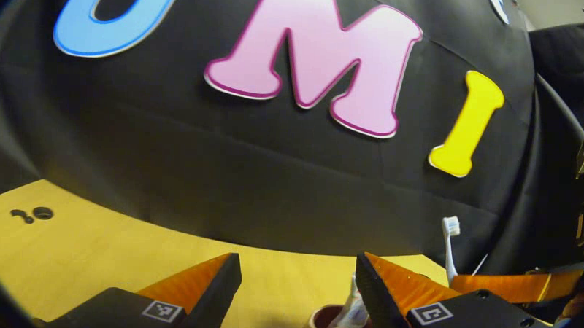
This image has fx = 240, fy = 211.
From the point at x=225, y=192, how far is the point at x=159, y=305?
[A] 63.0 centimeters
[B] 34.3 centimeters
B
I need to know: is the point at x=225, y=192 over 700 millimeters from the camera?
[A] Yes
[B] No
B
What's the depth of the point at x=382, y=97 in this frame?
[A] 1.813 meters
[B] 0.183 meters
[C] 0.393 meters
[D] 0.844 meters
C
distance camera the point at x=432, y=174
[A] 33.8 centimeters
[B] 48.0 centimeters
B
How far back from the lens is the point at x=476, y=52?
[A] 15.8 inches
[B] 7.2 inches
A
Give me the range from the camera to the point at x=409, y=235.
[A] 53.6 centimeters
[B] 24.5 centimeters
A
